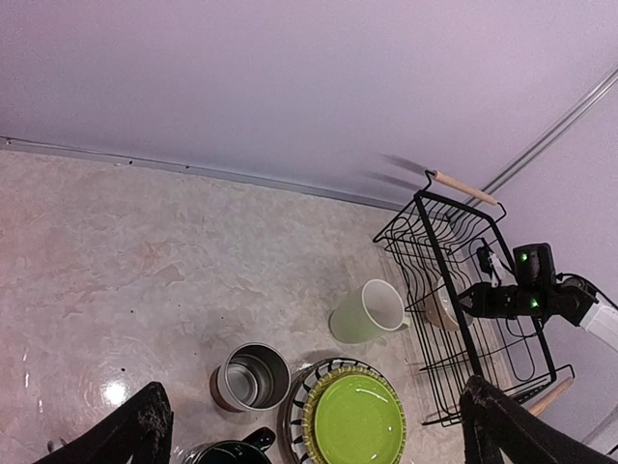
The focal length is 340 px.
How far back from the lens is the dark mug @ (233,451)? Use centimetres. Just the number.
28.2
Which is the more faraway one, the rack or the green plate @ (359,413)?
rack
Sanity check: how long is the pale mug @ (370,321) really? Use centimetres. Just the number.
11.8
